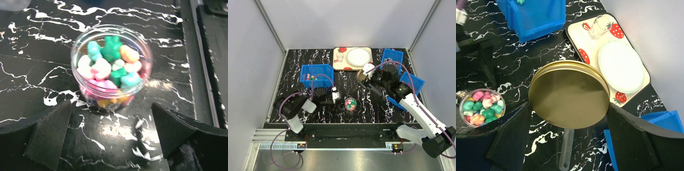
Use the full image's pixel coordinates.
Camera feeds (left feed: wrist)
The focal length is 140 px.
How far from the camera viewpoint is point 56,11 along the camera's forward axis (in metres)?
0.242

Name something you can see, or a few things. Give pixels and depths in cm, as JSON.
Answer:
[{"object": "candies", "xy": [111, 68], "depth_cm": 15.4}]

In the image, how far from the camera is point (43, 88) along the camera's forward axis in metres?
0.182

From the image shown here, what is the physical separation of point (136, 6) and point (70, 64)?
0.580ft

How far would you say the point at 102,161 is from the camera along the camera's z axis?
154mm

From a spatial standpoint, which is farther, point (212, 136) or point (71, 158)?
point (71, 158)

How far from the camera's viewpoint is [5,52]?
0.650 ft

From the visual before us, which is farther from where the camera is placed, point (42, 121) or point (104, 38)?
point (104, 38)

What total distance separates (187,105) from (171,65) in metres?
0.066

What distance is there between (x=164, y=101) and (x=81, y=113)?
0.366ft

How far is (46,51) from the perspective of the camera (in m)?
0.206

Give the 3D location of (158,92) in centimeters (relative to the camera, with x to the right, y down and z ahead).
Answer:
(6.3, 0.8, 19.6)

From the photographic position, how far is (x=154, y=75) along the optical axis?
207 millimetres

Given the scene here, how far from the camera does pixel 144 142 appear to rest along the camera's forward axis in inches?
6.55

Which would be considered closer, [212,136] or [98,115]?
[212,136]

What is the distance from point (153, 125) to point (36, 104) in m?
0.149

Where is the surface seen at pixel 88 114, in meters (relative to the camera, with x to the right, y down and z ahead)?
(-0.033, 0.034, 0.174)

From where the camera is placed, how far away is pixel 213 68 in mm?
223
